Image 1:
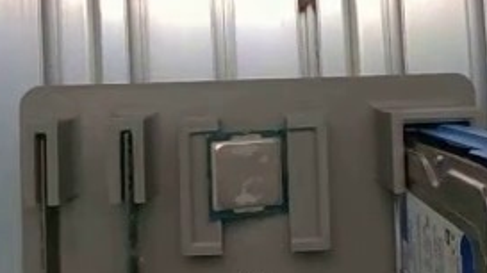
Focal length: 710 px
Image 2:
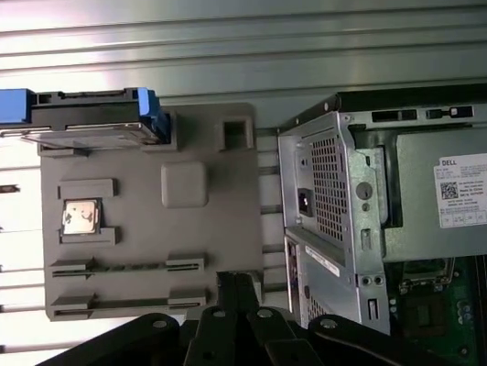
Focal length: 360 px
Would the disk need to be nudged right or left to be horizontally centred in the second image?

Right

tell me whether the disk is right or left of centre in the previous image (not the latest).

Right

